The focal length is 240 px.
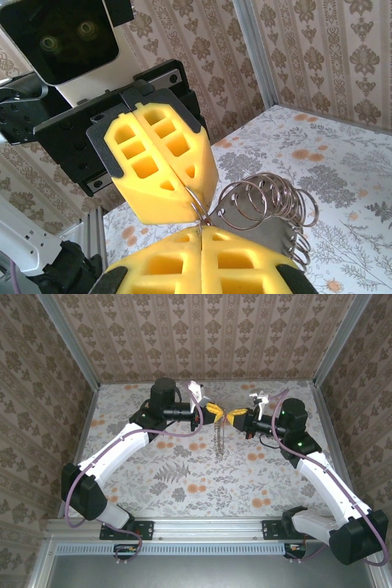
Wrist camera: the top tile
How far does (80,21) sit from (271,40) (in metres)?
0.773

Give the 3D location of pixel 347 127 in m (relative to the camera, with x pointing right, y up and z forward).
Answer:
(0.390, 0.050, 0.617)

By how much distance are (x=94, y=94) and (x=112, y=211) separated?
67.7 cm

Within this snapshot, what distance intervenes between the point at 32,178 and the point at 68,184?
9.6 cm

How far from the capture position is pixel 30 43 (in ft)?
0.335

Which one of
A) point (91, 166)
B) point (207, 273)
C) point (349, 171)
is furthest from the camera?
point (349, 171)

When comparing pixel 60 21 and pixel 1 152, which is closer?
pixel 60 21

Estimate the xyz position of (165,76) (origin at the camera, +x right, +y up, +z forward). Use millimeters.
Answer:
(-22, 48, 164)

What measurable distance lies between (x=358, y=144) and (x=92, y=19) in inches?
24.39

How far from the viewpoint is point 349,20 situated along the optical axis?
1.703ft

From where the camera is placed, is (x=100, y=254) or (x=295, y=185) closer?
(x=295, y=185)

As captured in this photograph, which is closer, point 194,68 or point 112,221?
point 112,221

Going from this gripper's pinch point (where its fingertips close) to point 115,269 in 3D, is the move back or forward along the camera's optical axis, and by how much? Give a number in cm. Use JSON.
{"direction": "back", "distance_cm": 3.1}

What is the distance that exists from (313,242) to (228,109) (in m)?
0.562

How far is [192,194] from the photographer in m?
0.101

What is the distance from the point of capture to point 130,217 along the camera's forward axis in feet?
2.260

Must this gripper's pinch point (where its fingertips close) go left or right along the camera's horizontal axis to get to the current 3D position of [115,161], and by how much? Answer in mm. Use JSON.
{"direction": "left", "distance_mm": 40}

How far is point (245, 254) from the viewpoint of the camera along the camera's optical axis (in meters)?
0.070

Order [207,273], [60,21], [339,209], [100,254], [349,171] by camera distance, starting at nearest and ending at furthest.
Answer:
[207,273] → [60,21] → [339,209] → [349,171] → [100,254]

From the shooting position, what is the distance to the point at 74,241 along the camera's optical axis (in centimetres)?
70.5

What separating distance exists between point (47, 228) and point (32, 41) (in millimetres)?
838

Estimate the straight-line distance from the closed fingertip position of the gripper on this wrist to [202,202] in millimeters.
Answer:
16

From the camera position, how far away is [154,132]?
120 mm

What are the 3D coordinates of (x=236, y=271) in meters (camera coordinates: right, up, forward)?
(0.010, -0.032, 0.061)

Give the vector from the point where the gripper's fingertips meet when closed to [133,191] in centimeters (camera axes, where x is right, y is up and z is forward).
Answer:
(-2.9, 1.6, 1.2)

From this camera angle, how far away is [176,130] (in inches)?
4.90

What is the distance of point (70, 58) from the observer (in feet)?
0.379
